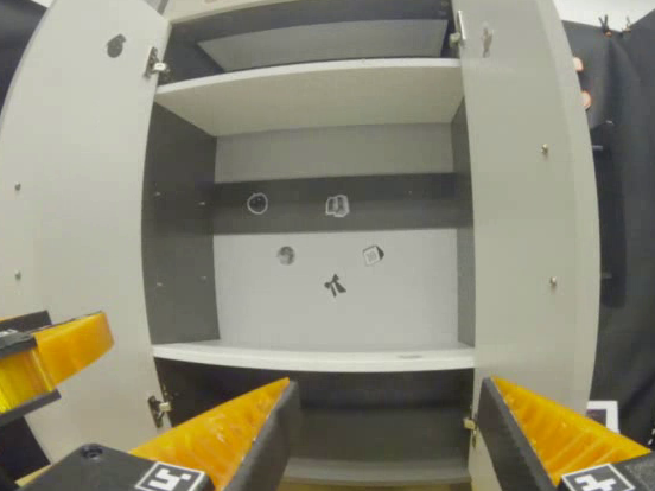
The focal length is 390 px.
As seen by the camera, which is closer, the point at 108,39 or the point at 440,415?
the point at 108,39

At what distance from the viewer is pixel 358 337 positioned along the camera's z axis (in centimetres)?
76.9

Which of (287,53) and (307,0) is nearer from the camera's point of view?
(307,0)

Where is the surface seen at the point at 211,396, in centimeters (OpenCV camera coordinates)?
(-23.6, 33.1, 66.8)

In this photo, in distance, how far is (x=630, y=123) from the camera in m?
0.864

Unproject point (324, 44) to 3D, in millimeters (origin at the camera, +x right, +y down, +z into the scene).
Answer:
(-21, -444, 650)

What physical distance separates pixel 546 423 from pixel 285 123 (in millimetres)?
728

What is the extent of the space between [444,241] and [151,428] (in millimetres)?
660

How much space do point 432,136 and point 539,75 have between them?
0.535 meters

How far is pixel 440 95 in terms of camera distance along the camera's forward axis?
549 mm

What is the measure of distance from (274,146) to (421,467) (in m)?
0.754

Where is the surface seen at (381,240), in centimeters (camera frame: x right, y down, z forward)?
(10.8, -1.2, 75.8)

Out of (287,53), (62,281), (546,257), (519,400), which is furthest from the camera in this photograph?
(287,53)

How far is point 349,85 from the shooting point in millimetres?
524

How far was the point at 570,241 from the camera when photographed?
0.193 meters

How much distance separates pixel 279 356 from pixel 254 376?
0.220 m

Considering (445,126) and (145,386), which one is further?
(445,126)

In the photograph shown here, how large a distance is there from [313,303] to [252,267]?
157mm

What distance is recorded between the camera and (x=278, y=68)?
0.476 meters

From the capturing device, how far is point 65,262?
0.374 meters

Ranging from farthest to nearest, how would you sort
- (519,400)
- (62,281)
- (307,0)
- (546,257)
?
(307,0), (62,281), (546,257), (519,400)

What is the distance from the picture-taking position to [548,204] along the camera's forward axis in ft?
0.734

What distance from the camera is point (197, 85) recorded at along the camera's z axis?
505 mm
